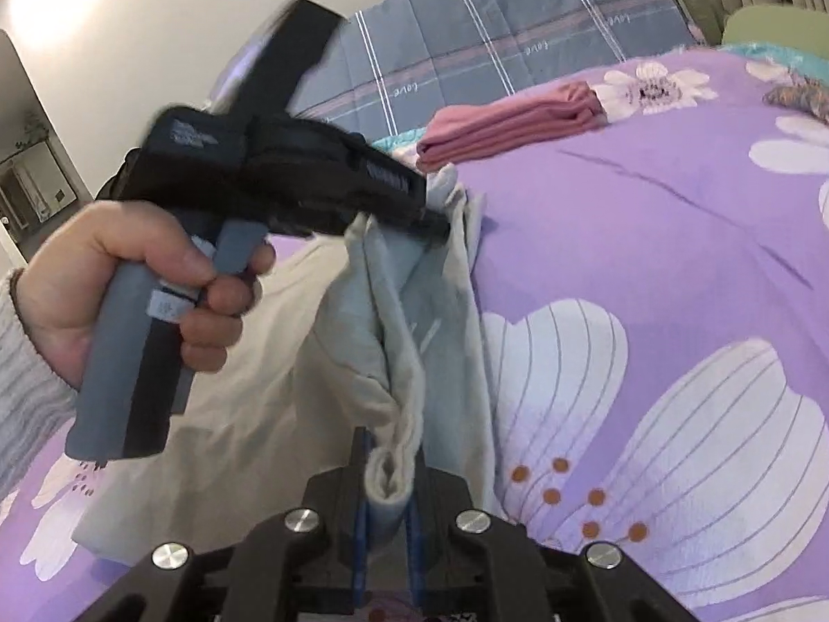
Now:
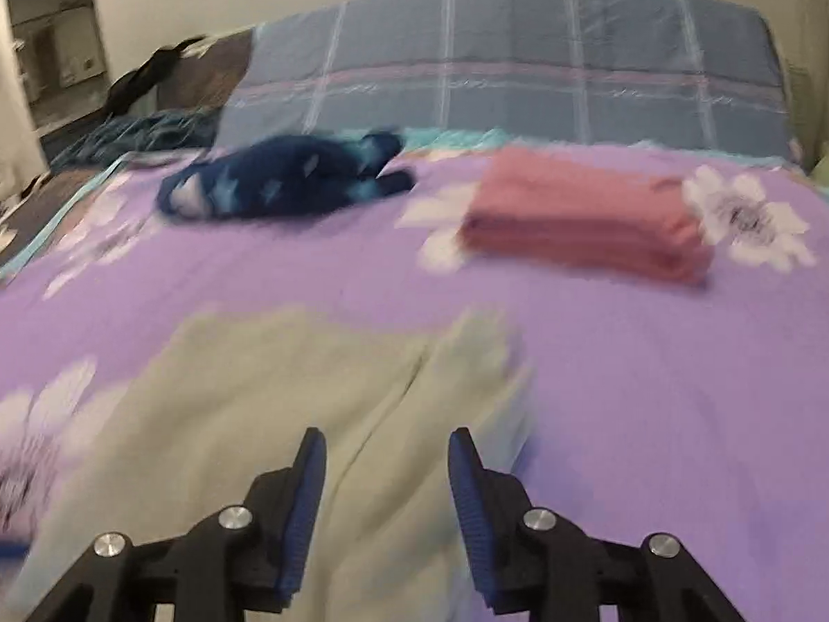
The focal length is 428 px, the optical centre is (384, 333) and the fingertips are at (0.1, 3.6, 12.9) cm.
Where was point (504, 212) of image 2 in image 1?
[445, 135]
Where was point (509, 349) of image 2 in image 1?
[465, 189]
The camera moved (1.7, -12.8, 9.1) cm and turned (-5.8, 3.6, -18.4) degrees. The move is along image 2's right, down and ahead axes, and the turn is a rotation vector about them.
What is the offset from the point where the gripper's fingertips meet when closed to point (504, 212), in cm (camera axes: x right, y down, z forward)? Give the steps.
Match in image 1: (445, 135)
Lens distortion: too large to triangulate
Estimated depth: about 29.7 cm
Right of the camera: about 8.8 cm
Down from the camera: about -8.8 cm
From the fingertips = (right, down, depth) - fingertips = (8.8, -8.8, 29.7) - (0.1, 3.6, 12.9) = (8.7, -12.4, 16.8) cm
Between the fingers? no
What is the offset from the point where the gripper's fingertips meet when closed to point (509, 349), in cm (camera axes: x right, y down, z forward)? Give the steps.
Match in image 1: (465, 189)
Lens distortion: small
Corrected for the turn = (465, 189) rotated by (5.8, -3.6, 18.4) degrees = (489, 172)
Shift in y = 172 - 349 = -177 px
Pixels from centre = 172 - 333 = -161 px
Depth = (focal length * move down - pixels from centre * move ahead) / shift = (428 * (-12.8) - (-161) * 9.1) / (-177) = (-5478.4 - (-1465.1)) / (-177) = -4013.3 / (-177) = 22.7 cm
Right of the camera: about 6.8 cm
Down from the camera: about 0.9 cm
From the fingertips = (right, down, depth) - fingertips = (6.8, 0.9, 22.7) - (0.1, 3.6, 12.9) = (6.7, -2.7, 9.8) cm
Between the fingers? no
